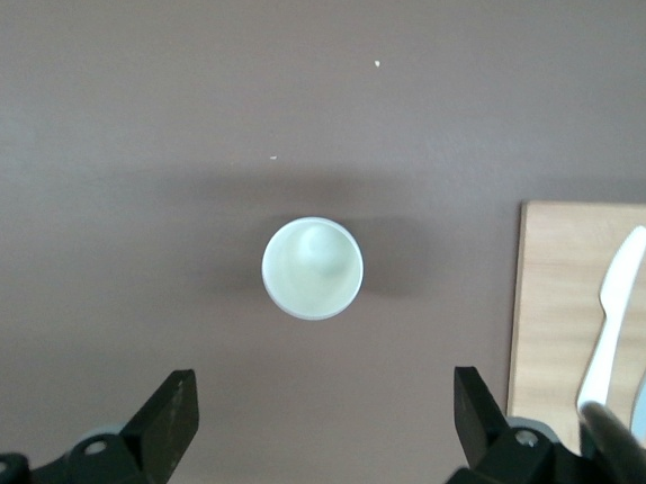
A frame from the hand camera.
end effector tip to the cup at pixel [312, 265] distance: 9.4 inches
